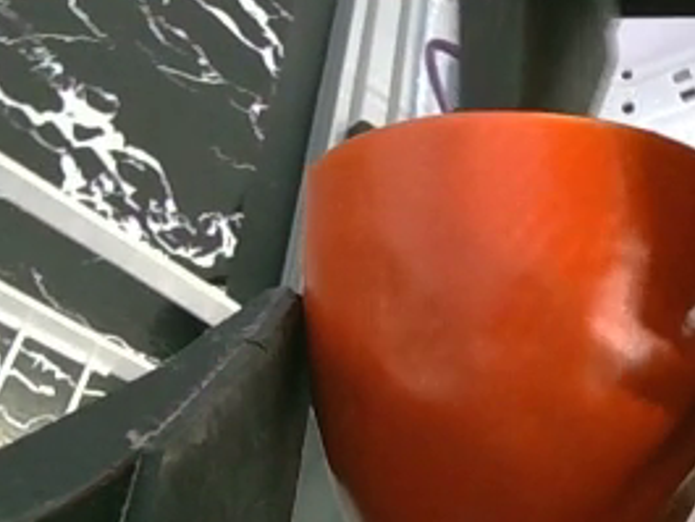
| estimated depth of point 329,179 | 5.2 in |
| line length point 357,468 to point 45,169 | 14.8 in |
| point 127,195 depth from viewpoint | 19.8 in |
